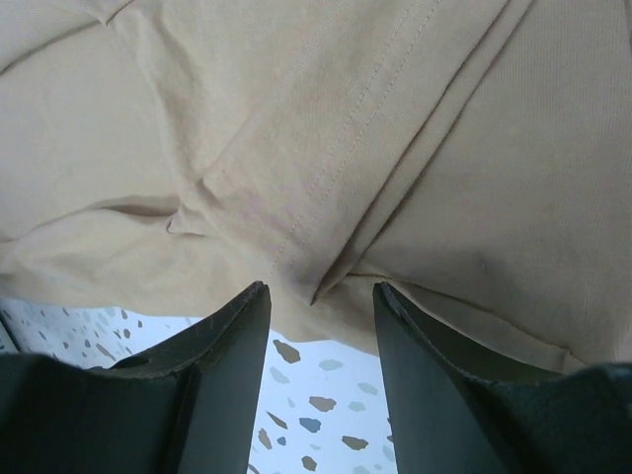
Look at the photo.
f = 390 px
(1) Along the direction of approach, how far does the beige cloth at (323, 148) lie ahead of the tips?
A: 2 inches B: 4 inches
Solution: A
